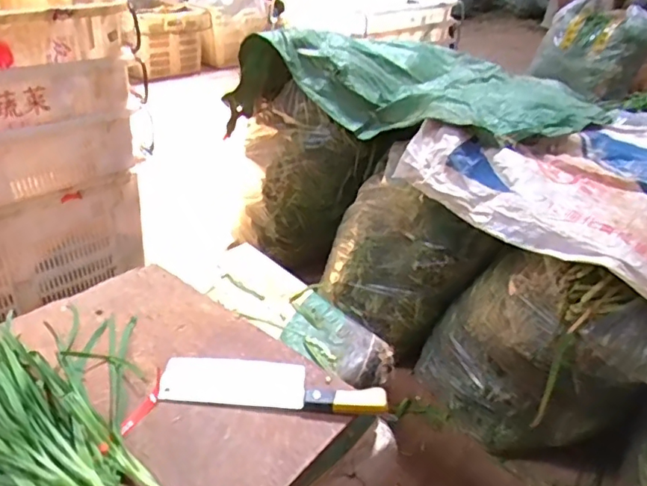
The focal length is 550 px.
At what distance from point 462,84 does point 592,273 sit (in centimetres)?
66.0

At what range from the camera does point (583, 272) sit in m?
0.76

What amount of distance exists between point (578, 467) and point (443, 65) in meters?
0.93

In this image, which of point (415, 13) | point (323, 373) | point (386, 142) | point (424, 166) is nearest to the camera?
point (323, 373)

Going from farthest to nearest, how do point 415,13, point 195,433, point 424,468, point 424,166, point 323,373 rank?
point 415,13, point 424,468, point 424,166, point 323,373, point 195,433

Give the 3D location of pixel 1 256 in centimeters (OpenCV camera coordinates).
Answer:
(-64.4, 2.8, 109.3)

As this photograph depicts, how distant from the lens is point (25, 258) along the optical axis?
3.721ft

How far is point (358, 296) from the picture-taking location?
3.772 ft

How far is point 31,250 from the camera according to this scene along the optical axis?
1.14 m

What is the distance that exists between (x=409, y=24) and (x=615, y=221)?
1.51 meters

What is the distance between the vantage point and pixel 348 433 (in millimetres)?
711

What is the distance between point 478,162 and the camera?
880 mm

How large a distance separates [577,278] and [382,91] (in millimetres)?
614

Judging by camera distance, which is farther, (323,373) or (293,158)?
(293,158)

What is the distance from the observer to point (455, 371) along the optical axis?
1.05m

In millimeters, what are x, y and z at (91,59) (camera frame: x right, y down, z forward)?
(-453, -359, 1070)

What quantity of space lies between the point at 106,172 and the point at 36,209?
0.16m

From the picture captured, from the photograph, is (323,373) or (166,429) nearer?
(166,429)

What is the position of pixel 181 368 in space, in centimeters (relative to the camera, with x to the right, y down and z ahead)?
(-17.7, 15.6, 68.3)

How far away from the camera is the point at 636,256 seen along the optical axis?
73.3cm

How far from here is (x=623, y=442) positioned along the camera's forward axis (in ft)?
3.06

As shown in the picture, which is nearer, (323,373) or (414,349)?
(323,373)

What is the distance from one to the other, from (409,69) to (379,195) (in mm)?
394
